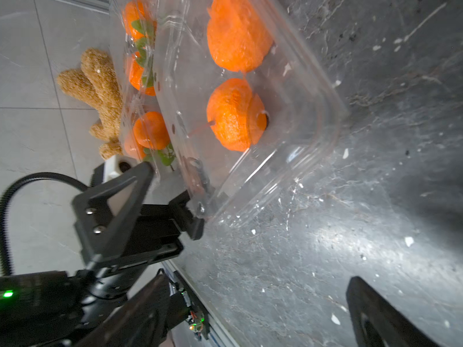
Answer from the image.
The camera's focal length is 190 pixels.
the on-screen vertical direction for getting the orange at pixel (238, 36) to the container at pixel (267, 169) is down
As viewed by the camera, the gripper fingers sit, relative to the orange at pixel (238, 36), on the right.
